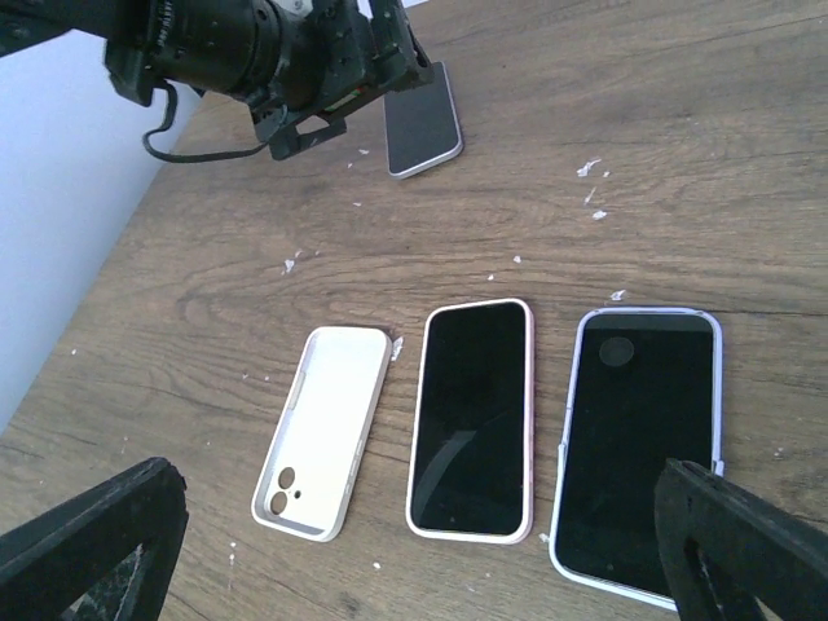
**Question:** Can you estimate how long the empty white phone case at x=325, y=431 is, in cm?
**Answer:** About 15.4 centimetres

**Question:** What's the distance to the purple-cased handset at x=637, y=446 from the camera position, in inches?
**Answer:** About 10.4 inches

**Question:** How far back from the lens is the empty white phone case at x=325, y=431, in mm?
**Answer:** About 369 millimetres

